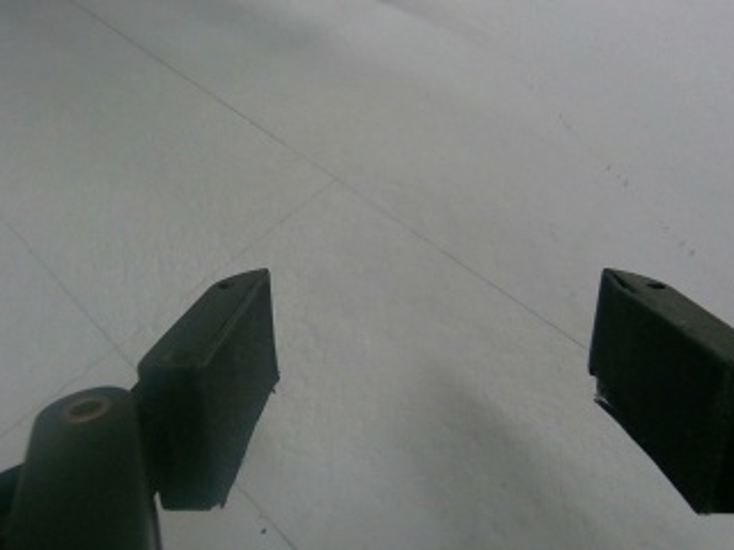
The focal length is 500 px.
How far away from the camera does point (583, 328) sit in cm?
15.0

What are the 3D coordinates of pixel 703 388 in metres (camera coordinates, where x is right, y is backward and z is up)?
(0.044, -0.062, -0.015)

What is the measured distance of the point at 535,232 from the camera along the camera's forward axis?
0.561ft

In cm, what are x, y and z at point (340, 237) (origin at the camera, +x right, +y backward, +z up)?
(-0.9, -17.3, 1.3)

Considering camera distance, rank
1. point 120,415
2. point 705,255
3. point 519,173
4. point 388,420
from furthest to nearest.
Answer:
point 519,173 > point 705,255 > point 388,420 > point 120,415

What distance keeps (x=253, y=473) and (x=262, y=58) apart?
0.183 m

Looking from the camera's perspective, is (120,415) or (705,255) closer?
(120,415)

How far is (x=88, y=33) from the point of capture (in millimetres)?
247

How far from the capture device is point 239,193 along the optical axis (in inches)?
7.30

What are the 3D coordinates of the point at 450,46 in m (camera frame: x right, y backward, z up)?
(0.040, -0.233, 0.108)

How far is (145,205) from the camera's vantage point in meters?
0.184

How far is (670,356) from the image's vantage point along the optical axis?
0.225 feet

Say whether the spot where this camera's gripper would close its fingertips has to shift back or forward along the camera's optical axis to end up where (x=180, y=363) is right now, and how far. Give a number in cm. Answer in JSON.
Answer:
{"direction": "back", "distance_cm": 4.1}

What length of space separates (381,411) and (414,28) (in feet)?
0.626

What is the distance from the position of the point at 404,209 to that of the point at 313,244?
0.035 meters

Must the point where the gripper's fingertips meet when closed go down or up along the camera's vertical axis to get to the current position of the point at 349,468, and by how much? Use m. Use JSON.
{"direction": "down", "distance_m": 0.044}

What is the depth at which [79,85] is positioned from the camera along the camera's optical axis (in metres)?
0.223

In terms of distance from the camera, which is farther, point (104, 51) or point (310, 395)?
point (104, 51)

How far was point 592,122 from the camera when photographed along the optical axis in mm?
202

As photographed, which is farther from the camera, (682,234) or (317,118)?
(317,118)

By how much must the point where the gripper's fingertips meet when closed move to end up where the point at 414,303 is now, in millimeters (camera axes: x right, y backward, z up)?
(1, -45, -3)

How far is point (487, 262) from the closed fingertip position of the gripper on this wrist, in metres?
0.060

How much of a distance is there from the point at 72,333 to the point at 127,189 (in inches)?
2.35

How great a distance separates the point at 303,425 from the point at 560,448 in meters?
0.069

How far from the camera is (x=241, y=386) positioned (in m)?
0.086

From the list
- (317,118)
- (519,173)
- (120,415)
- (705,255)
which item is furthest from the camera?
(317,118)

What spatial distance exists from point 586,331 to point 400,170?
3.47 inches
